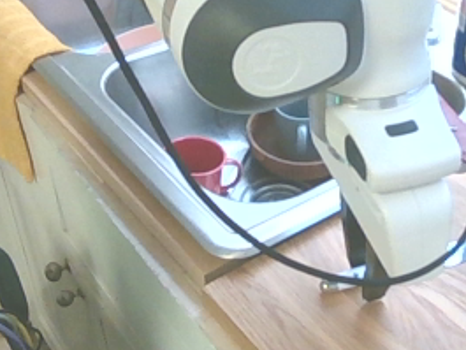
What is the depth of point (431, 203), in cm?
45.0
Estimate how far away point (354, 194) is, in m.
0.531
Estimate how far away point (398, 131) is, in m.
0.451
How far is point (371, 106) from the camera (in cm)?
45.8
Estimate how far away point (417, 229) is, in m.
0.453
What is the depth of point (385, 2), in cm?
41.6
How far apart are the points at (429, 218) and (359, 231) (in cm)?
16.6
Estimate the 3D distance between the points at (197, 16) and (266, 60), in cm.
4.5
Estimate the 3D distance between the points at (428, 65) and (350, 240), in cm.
20.7
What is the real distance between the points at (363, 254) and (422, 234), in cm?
18.0
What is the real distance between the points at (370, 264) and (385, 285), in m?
0.024
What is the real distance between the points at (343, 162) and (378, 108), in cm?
9.4
